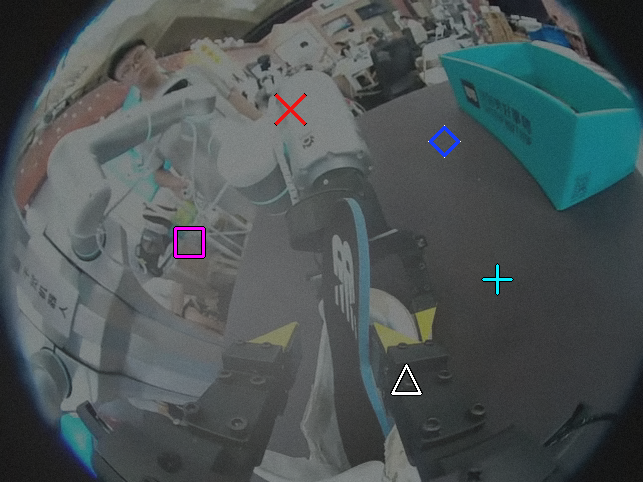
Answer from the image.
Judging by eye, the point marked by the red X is twenty-two centimetres from the camera.
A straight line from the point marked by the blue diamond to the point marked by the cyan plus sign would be twenty-nine centimetres long.
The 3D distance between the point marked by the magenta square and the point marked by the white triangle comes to two hundred thirteen centimetres.
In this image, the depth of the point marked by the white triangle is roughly seven centimetres.
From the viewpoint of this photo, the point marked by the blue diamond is thirty-three centimetres away.
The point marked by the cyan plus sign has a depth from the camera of eighteen centimetres.
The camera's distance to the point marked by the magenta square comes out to one hundred sixty-six centimetres.
